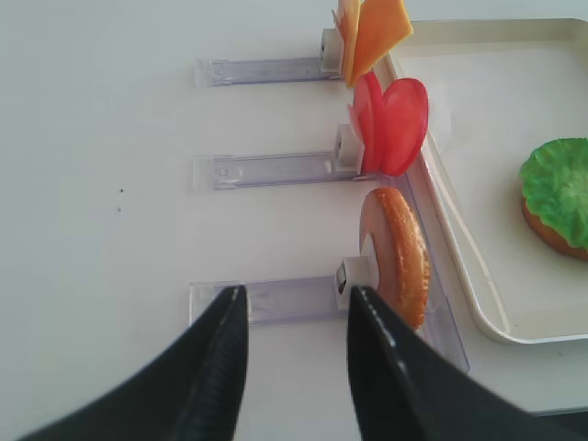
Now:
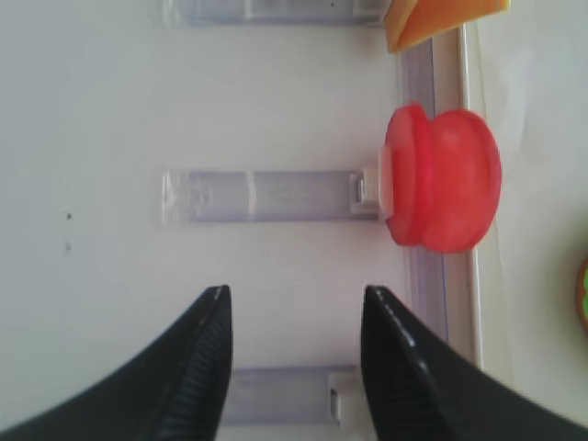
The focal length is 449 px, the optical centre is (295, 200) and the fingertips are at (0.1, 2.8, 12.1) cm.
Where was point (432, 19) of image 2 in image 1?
[369, 54]
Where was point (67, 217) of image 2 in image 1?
[120, 191]
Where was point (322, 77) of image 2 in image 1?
[305, 106]
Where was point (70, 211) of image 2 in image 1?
[122, 188]
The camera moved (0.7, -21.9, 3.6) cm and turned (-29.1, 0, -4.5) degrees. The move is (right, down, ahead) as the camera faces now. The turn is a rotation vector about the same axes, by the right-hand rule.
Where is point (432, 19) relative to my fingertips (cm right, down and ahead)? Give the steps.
In image 1: (369, 54)
Lens distortion: small
Corrected for the turn = (369, 54) rotated by (29.1, 0, 4.5) degrees = (425, -272)
Disparity in y = -272 − 19 = -291 px
Pixels from centre = -272 − 200 = -472 px
Depth = (focal length × move down − pixels from centre × move ahead) / disparity = (449 × (-21.9) − (-472) × 3.6) / (-291) = (-9833.1 − (-1699.2)) / (-291) = -8133.9 / (-291) = 28.0 cm
Right of the camera ≈ 8.4 cm
Down from the camera ≈ -11.1 cm
From the fingertips = (right, down, depth) − fingertips = (8.4, -11.1, 28.0) − (0.1, 2.8, 12.1) = (8.3, -13.9, 15.9) cm
Would closing now pinch that exact spot? no
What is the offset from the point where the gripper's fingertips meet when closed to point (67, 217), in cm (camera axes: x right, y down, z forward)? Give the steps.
In image 1: (120, 191)
Lens distortion: small
Corrected for the turn = (120, 191) rotated by (29.1, 0, 4.5) degrees = (102, -79)
Disparity in y = -79 − 217 = -296 px
Pixels from centre = -79 − 200 = -279 px
Depth = (focal length × move down − pixels from centre × move ahead) / disparity = (449 × (-21.9) − (-279) × 3.6) / (-296) = (-9833.1 − (-1004.4)) / (-296) = -8828.7 / (-296) = 29.8 cm
Right of the camera = (x − centre x) × depth / focal length = (67 − 295) × 29.8 / 449 = -15.1 cm
Down from the camera = (y − centre y) × depth / focal length = (217 − 200) × 29.8 / 449 = 1.1 cm
From the fingertips = (right, down, depth) − fingertips = (-15.1, 1.1, 29.8) − (0.1, 2.8, 12.1) = (-15.2, -1.7, 17.7) cm
Would closing now pinch that exact spot? no
